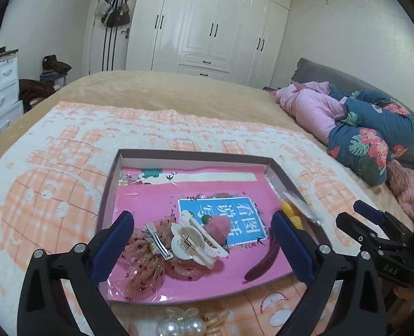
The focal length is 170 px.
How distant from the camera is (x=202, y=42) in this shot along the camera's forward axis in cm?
198.5

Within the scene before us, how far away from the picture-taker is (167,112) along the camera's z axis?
1.584 feet

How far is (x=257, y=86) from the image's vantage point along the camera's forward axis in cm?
255.7

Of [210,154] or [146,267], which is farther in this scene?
[210,154]

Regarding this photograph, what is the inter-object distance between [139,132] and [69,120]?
235 mm

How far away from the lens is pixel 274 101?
1338 millimetres

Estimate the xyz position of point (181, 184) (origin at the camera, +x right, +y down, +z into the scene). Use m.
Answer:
(-0.041, 0.026, 0.276)

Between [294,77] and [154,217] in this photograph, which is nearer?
[154,217]

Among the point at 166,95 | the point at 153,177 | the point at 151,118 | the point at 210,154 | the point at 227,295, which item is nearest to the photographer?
the point at 227,295

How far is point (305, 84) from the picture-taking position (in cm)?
132.7

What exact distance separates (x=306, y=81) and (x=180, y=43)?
1746 mm

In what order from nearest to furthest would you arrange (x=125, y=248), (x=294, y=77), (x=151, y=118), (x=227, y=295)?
(x=227, y=295) < (x=125, y=248) < (x=151, y=118) < (x=294, y=77)

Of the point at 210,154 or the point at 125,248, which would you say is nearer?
the point at 125,248

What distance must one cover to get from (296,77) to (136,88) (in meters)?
1.930

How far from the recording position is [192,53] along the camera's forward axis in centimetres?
206.4

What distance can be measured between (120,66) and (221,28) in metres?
1.777

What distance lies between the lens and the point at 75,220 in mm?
167

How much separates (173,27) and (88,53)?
1.643m

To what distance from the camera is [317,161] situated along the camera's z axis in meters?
0.482

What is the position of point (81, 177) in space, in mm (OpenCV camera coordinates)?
(-207, 16, 224)

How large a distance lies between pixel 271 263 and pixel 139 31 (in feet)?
8.875

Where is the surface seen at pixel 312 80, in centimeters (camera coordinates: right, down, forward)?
(118.7, -95.9, 143.8)

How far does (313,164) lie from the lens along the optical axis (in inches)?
17.73
